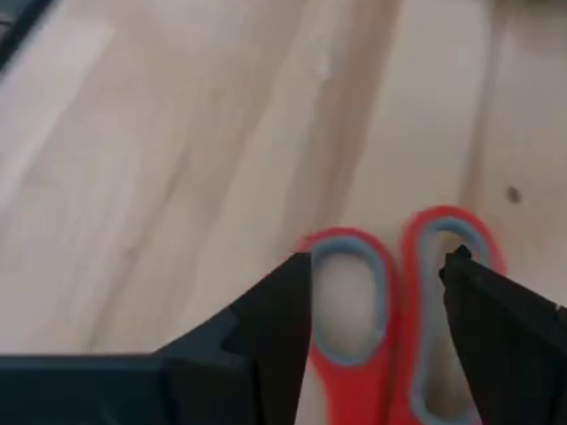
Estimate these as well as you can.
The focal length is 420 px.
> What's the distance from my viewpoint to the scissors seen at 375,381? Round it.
0.13 m
